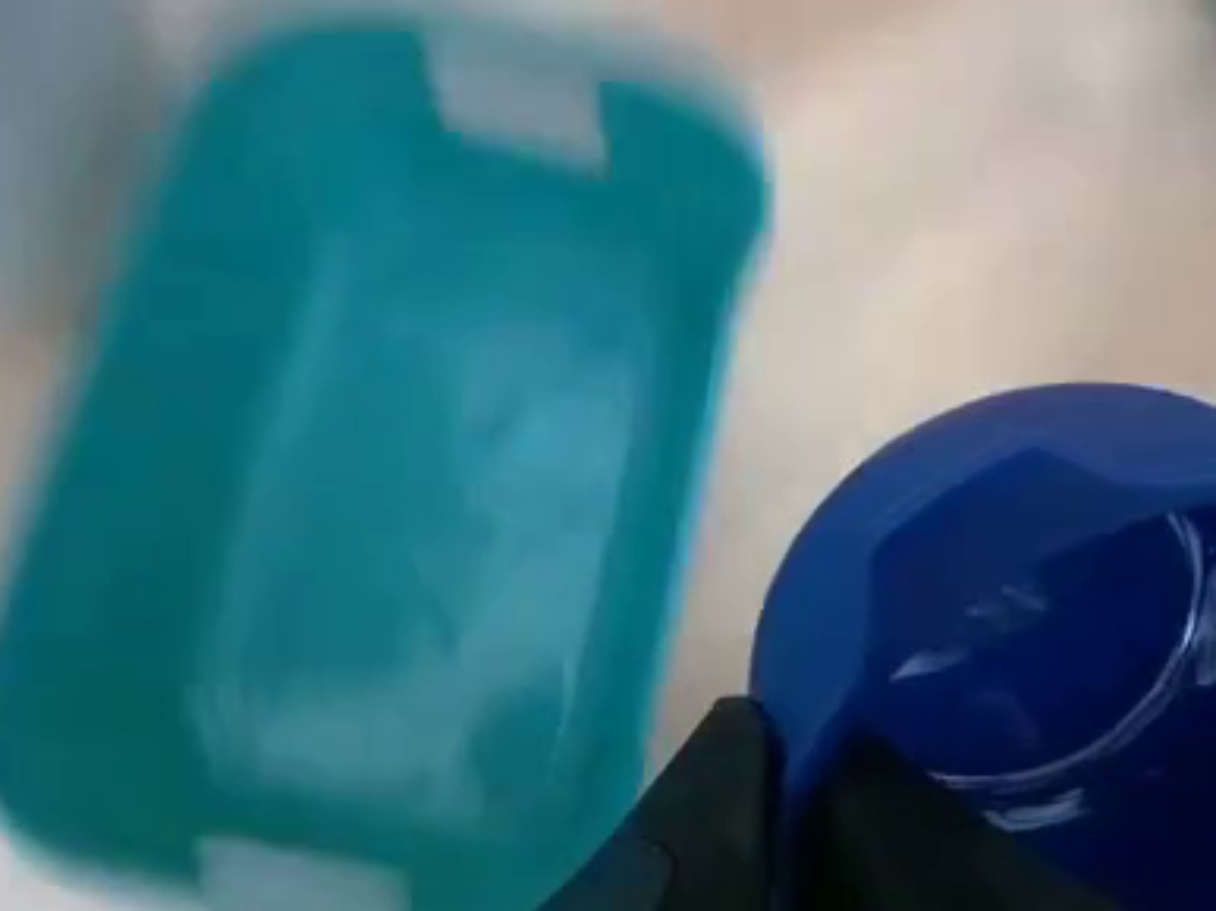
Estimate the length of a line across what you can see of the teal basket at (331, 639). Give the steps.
Actual size ~ 12.2 cm
Opposite edges: (81, 388), (684, 553)
Size in pixels = sqrt((684 - 81)**2 + (553 - 388)**2) = 625 px
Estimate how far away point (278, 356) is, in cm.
22.3
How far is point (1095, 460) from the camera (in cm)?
9.0
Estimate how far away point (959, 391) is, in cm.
26.1
